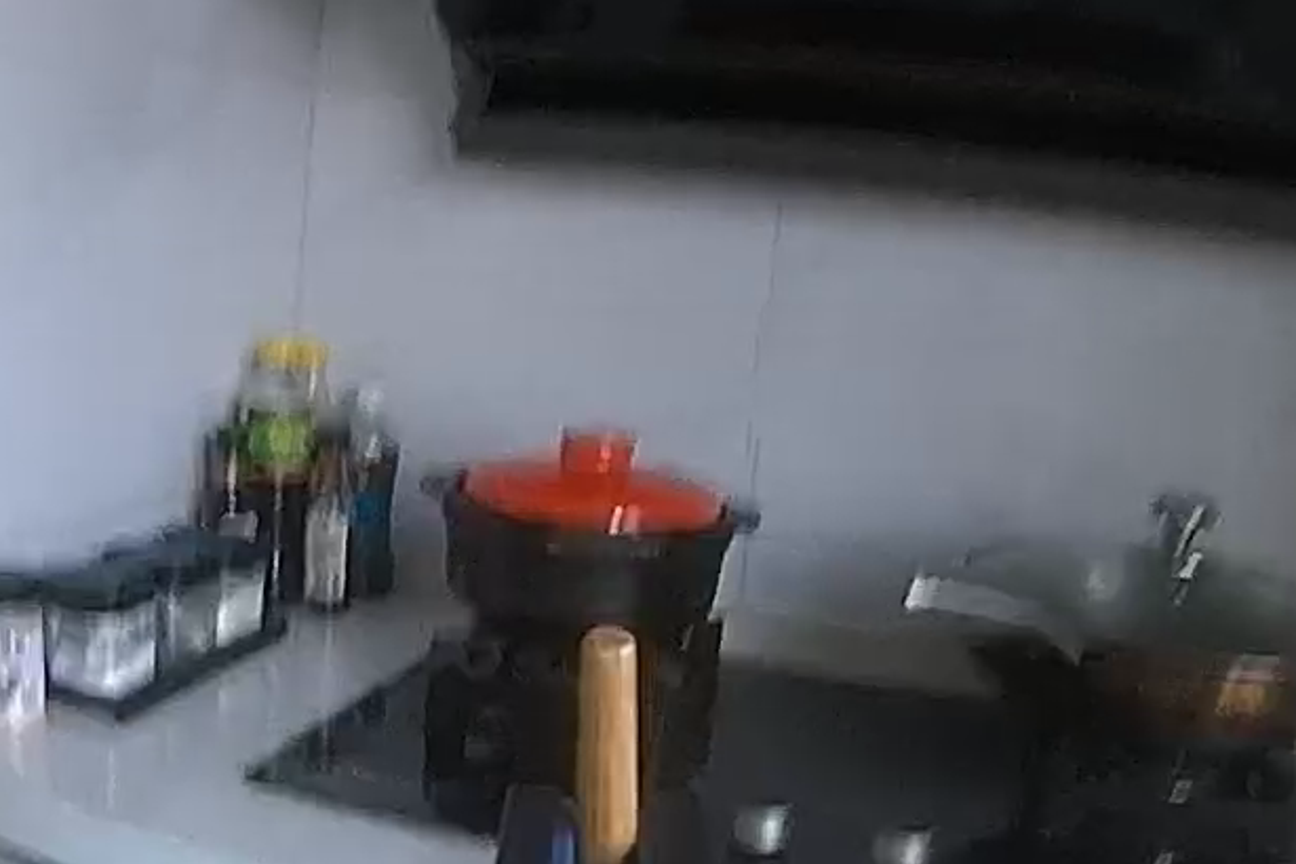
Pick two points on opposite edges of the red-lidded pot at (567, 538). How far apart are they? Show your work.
Physical size ≈ 20.3 cm
Edges: (446, 520), (729, 545)
Size in the image = sqrt((729 - 446)^2 + (545 - 520)^2) = 284 px
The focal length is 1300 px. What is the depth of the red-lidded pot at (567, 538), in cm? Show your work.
Depth = focal length * physical size / size in the image = 1300 * 20.3 / 284 = 92.9 cm
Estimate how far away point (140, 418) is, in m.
1.053
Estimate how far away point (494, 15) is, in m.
1.041
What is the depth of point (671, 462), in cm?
120.3
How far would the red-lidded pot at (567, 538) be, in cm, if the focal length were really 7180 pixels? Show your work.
Depth = focal length * physical size / size in the image = 7180 * 20.3 / 284 = 513.2 cm
